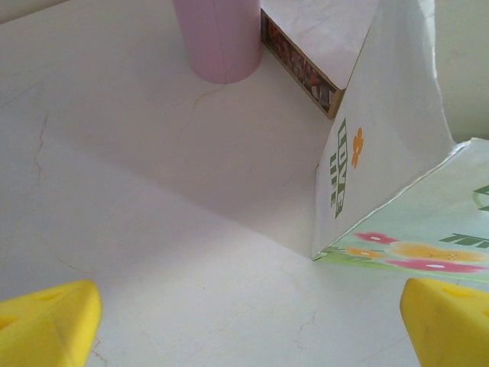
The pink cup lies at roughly 334 millimeters from the camera.
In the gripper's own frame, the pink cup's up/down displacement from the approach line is 83 millimeters up.
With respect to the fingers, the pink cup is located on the left.
